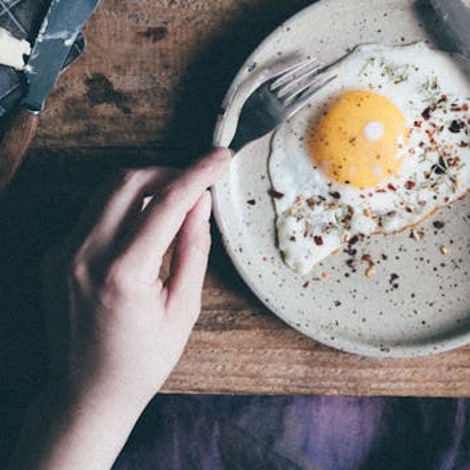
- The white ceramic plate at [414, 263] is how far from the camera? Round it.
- 83 centimeters
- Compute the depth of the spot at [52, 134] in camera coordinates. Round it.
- 82 centimeters
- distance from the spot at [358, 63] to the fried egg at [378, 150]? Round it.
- 5 centimeters
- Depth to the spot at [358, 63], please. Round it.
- 82 centimeters
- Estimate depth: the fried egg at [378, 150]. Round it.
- 82 centimeters
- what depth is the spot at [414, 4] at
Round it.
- 82 centimeters
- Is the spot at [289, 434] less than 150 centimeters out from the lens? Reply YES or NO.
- YES
